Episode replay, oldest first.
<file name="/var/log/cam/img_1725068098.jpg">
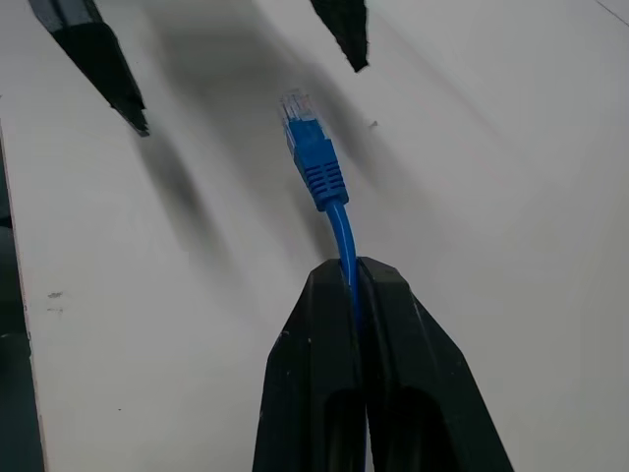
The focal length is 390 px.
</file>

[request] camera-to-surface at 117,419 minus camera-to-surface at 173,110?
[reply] -0.062m
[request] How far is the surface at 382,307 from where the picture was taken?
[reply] 0.072m
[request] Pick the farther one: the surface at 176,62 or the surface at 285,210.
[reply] the surface at 176,62
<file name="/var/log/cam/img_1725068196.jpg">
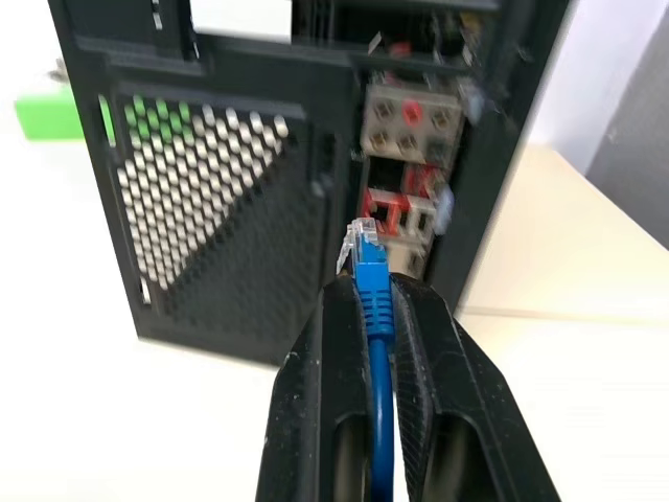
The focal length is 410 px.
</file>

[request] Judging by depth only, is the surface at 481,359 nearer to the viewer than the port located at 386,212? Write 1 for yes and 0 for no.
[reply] 1
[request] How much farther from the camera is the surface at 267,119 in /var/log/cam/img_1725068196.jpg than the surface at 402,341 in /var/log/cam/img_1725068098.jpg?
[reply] 0.102m
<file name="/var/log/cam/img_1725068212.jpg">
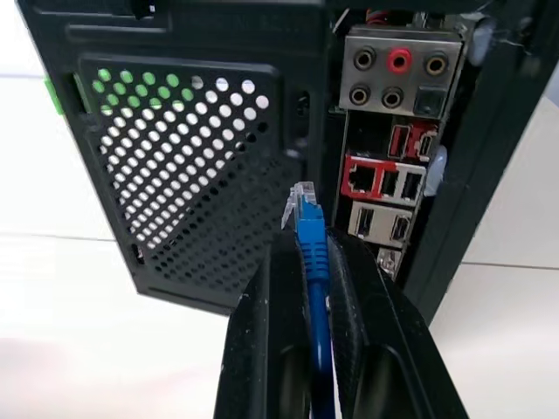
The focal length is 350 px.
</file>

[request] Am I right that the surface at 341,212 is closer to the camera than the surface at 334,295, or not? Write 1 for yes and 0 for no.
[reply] 0
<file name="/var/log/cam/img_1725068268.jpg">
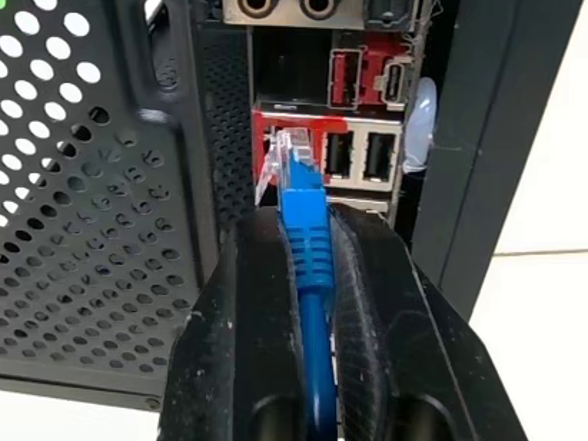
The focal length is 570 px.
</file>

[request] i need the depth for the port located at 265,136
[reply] 0.122m
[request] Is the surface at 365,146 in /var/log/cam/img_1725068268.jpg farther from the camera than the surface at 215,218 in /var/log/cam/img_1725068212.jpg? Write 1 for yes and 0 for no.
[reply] 0
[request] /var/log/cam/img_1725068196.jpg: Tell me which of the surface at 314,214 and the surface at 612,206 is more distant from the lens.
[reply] the surface at 612,206
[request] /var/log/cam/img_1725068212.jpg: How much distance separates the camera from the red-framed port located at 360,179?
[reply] 0.142m
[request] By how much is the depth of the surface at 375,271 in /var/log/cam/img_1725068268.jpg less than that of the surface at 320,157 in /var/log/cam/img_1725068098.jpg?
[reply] 0.043m
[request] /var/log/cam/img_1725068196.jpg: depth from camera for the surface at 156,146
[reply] 0.183m
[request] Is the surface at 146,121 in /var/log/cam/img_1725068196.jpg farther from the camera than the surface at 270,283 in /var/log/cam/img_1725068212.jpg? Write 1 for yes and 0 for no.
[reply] 1
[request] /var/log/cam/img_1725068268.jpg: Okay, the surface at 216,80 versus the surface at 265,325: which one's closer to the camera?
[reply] the surface at 265,325
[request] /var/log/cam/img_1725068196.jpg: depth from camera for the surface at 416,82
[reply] 0.155m
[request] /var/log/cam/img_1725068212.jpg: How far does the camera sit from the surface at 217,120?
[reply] 0.139m
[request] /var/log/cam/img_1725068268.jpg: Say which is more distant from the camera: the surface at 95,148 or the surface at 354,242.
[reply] the surface at 95,148
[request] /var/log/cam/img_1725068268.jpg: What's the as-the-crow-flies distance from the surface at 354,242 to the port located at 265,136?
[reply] 0.052m
